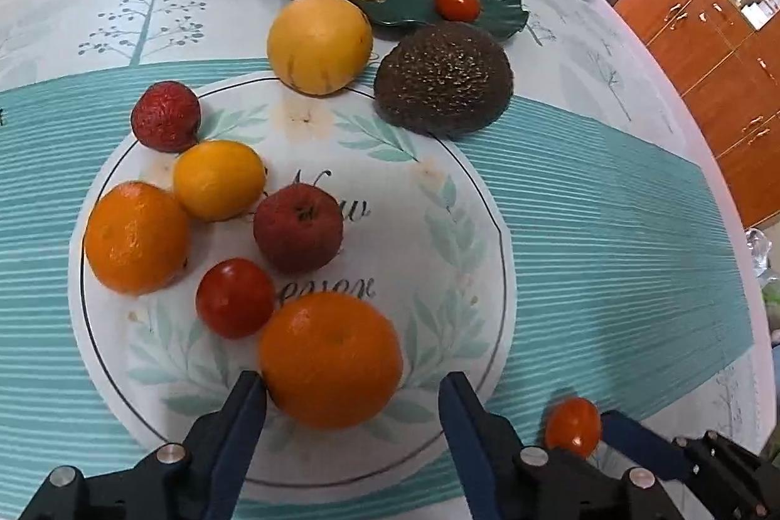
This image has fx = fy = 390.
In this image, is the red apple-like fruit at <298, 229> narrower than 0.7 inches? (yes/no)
no
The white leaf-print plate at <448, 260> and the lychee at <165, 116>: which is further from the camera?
The white leaf-print plate.
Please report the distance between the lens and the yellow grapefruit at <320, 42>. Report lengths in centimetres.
Close to 15.1 centimetres.
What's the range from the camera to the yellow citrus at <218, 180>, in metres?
Depth: 0.132 metres.
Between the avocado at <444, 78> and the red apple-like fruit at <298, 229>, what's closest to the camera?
The red apple-like fruit is nearer the lens.
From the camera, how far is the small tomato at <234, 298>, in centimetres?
Estimated at 12.2 centimetres.
